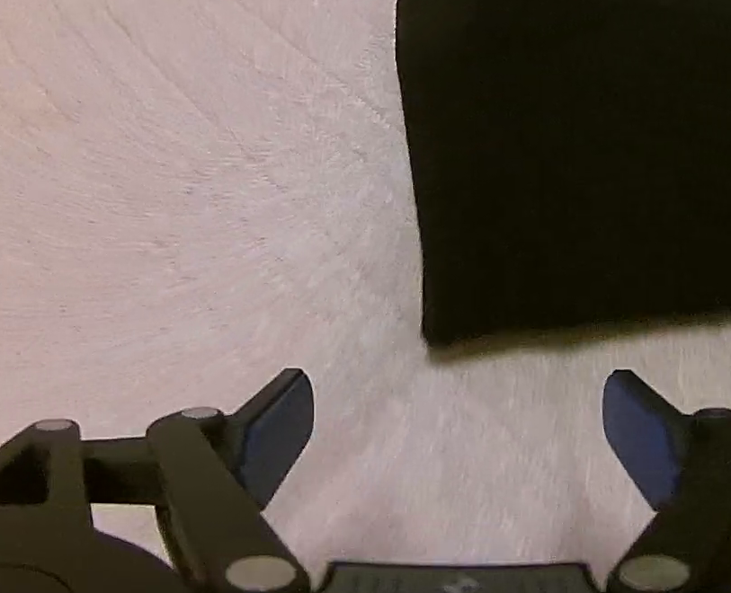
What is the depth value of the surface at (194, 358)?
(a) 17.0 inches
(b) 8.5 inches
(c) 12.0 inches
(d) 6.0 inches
(c) 12.0 inches
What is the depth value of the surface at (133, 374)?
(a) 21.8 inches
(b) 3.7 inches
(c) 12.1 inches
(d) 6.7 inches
(c) 12.1 inches
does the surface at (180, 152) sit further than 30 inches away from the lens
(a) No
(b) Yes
(a) No
